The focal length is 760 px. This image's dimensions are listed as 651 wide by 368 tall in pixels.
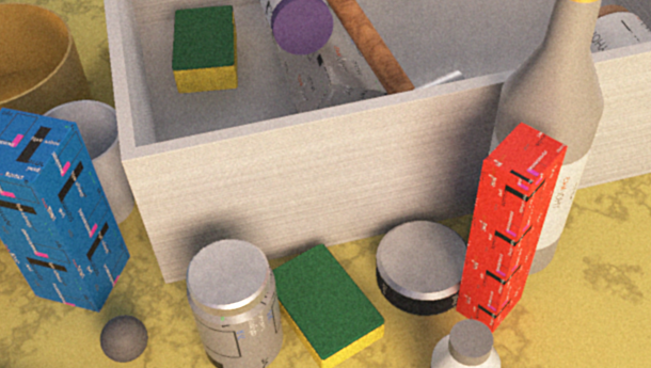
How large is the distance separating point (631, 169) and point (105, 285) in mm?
518

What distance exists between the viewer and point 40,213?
22.62 inches

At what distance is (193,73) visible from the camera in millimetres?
839

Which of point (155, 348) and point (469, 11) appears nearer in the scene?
point (155, 348)

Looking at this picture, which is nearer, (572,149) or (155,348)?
(572,149)

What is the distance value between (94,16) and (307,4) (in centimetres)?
38.2

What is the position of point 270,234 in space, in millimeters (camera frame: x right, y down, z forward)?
(-50, 45, 684)

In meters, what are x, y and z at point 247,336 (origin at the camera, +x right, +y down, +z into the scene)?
(-0.061, 0.118, 0.585)

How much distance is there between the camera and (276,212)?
66.3 cm

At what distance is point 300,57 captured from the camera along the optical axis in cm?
79.8

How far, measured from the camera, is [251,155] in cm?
60.1

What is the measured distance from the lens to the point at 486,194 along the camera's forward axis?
0.540 metres

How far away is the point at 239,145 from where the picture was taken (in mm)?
589

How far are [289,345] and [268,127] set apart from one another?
7.71 inches

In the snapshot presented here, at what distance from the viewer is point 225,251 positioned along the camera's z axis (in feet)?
1.924

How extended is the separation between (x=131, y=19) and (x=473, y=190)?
1.399 feet
